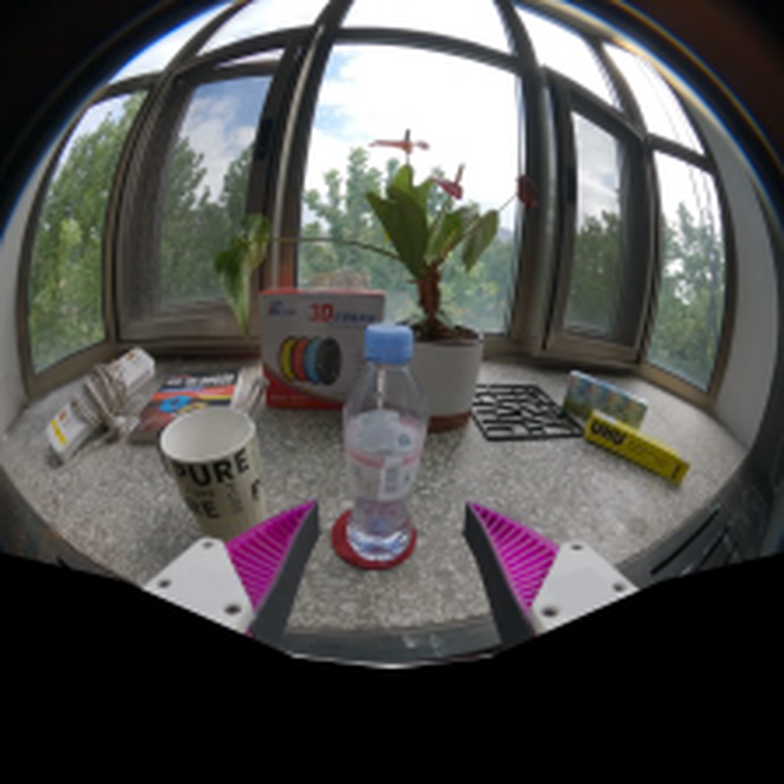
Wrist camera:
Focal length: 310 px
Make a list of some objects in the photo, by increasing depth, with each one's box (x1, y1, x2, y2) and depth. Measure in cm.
- white power strip: [532, 542, 637, 634], 6.4 cm
- white power strip: [144, 539, 256, 634], 6.5 cm
- clear plastic water bottle: [343, 322, 430, 560], 20.0 cm
- white paper cup: [161, 410, 266, 542], 25.8 cm
- red round coaster: [332, 511, 416, 570], 27.9 cm
- potted plant: [217, 133, 536, 430], 45.4 cm
- 3D printer filament box: [259, 287, 385, 410], 49.2 cm
- book: [126, 368, 252, 441], 49.9 cm
- small blue box: [564, 371, 648, 427], 57.8 cm
- black lattice mat: [472, 385, 584, 441], 58.8 cm

